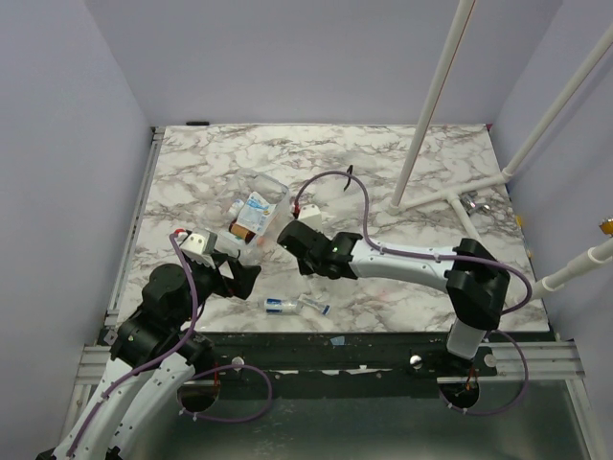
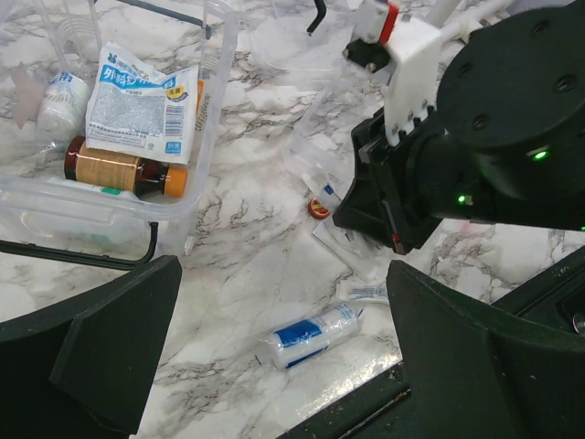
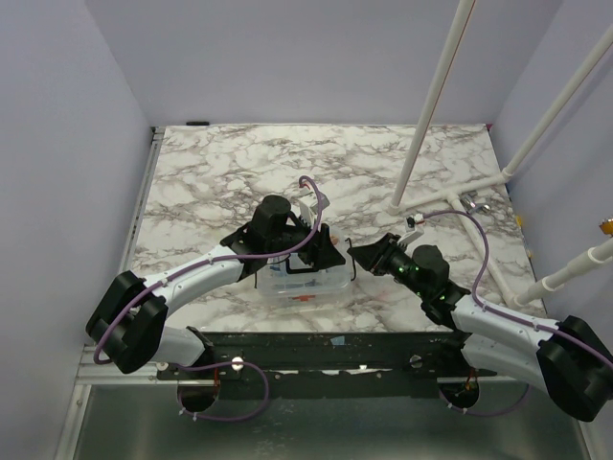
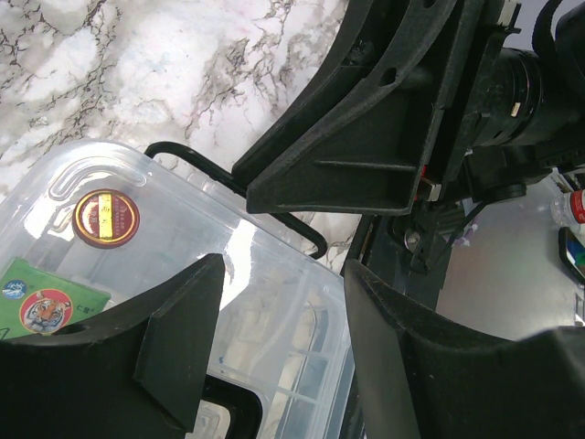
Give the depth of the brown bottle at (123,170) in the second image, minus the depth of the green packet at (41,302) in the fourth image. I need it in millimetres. 189 millimetres
